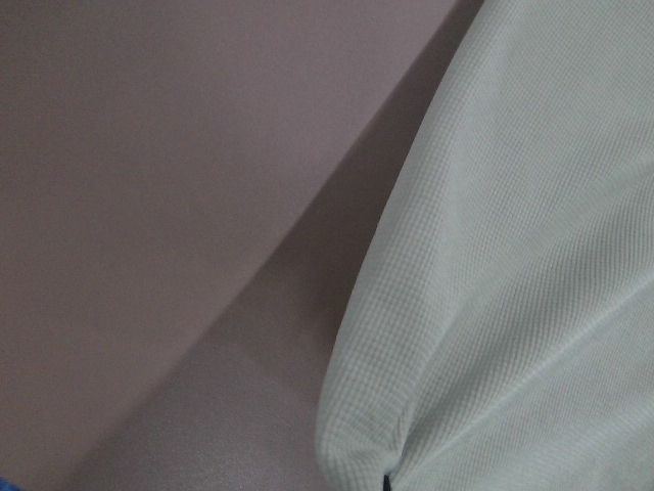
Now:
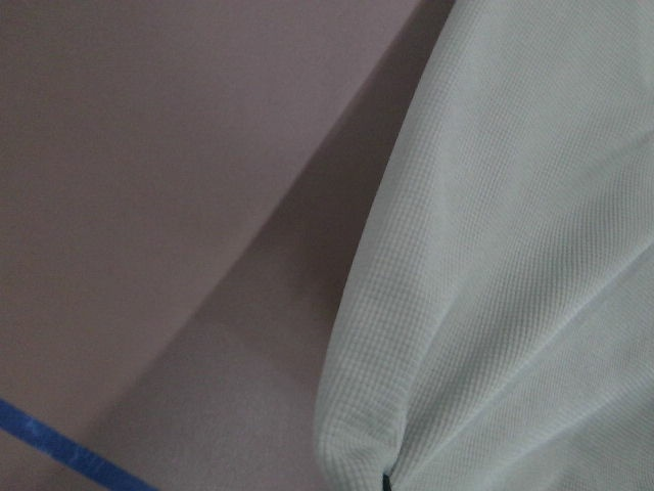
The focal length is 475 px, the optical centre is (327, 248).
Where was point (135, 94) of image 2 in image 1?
[111, 148]
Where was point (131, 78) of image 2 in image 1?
[107, 131]
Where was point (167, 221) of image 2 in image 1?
[141, 281]
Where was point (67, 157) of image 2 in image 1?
[37, 213]
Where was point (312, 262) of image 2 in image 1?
[296, 324]
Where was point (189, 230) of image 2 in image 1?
[165, 291]
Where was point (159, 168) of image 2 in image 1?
[135, 225]
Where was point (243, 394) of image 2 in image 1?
[218, 466]
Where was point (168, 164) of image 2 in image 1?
[144, 221]
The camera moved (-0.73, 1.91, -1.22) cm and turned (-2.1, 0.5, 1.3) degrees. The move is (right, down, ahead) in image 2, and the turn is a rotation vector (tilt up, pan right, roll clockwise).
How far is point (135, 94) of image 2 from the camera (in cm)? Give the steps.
Same point in image 1: (111, 148)
Lens distortion: small
With the camera's turn undone = (111, 148) rotated by (2.1, -0.5, -1.3) degrees = (102, 134)
Parallax in y = 134 - 94 = 40 px
Pixels from centre = 134 - 248 = -114 px
Depth = (focal length * move down - pixels from centre * move ahead) / parallax = (475 * 1.91 - (-114) * (-1.22)) / 40 = (907.25 - 139.08) / 40 = 768.17 / 40 = 19.2 cm
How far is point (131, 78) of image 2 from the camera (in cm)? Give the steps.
Same point in image 1: (107, 131)
Lens distortion: small
With the camera's turn undone = (107, 131) rotated by (2.1, -0.5, -1.3) degrees = (97, 117)
Parallax in y = 117 - 78 = 39 px
Pixels from centre = 117 - 248 = -131 px
Depth = (focal length * move down - pixels from centre * move ahead) / parallax = (475 * 1.91 - (-131) * (-1.22)) / 39 = (907.25 - 159.82) / 39 = 747.43 / 39 = 19.2 cm
